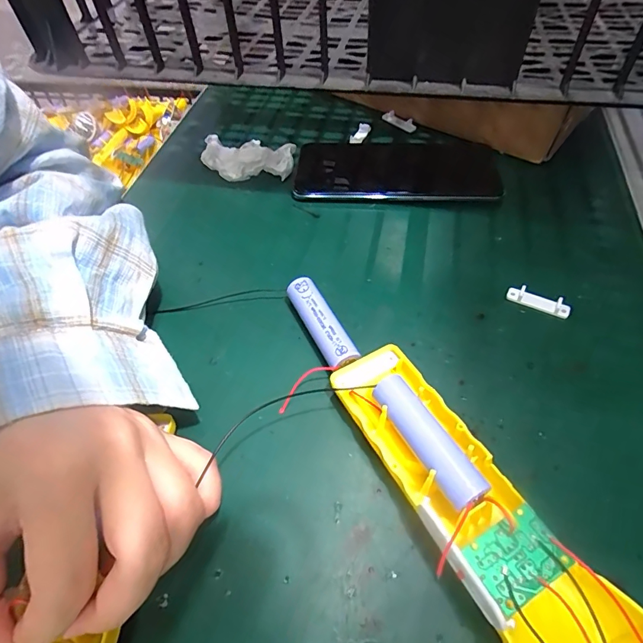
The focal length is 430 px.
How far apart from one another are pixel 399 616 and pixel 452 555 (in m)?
0.04

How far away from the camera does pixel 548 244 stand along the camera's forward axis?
1.014ft

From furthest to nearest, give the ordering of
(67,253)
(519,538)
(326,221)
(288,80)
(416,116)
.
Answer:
1. (416,116)
2. (326,221)
3. (288,80)
4. (67,253)
5. (519,538)

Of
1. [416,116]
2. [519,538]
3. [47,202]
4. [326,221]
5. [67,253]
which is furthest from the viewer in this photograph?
[416,116]

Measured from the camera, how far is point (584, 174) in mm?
349

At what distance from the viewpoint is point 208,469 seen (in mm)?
182

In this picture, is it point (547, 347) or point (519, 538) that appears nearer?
point (519, 538)

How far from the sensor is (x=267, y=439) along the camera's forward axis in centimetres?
22.7

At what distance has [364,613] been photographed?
7.05 inches

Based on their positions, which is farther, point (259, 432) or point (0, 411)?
point (259, 432)

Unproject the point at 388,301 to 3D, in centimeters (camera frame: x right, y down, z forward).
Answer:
(4.4, -1.3, 28.3)

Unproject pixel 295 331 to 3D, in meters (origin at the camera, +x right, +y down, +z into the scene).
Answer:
(-0.016, 0.006, 0.267)

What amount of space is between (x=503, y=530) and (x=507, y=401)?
3.11 inches

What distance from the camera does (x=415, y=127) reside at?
0.40m

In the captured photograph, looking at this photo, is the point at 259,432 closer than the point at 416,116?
Yes

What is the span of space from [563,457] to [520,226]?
0.570ft

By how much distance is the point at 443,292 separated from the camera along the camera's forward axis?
286 mm

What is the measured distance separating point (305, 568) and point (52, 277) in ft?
0.58

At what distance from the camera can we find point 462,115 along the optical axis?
1.173 feet

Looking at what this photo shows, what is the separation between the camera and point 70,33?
0.28 m

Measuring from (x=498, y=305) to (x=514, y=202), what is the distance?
10.5cm

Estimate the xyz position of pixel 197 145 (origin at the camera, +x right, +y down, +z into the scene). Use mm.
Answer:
(-114, -162, 397)

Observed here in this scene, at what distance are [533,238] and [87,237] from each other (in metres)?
0.29
